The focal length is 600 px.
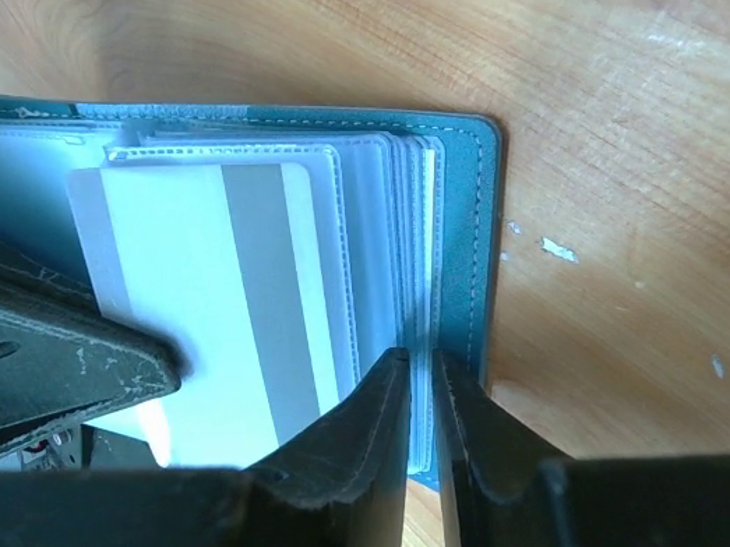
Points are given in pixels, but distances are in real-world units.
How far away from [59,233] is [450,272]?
9.9cm

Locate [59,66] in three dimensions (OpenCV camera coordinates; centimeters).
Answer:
(-11.6, -7.9, 24.4)

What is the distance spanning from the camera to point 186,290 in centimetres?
14.3

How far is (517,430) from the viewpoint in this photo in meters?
0.088

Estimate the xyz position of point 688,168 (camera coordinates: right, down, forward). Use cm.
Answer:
(5.7, -1.9, 10.0)

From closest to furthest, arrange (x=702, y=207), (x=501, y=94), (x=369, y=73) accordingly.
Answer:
(x=702, y=207) < (x=501, y=94) < (x=369, y=73)

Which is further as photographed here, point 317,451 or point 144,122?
point 144,122

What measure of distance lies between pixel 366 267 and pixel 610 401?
0.204 ft

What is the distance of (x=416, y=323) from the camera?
0.475ft

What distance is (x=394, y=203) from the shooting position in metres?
0.135

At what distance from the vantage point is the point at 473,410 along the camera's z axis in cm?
9.7

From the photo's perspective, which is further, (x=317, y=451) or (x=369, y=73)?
(x=369, y=73)

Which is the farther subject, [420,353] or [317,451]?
[420,353]

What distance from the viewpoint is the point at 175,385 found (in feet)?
0.487

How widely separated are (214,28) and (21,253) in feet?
0.260

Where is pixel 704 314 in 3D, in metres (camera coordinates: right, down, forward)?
(0.063, 0.008, 0.105)

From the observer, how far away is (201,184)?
0.132 metres

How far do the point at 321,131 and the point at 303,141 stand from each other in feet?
0.051

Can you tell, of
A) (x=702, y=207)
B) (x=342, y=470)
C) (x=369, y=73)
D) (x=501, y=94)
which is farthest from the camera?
(x=369, y=73)

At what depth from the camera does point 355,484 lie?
6.7 centimetres

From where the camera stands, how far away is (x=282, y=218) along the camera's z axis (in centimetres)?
13.4

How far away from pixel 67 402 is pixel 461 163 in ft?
0.360

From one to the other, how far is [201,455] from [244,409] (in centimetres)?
2.4
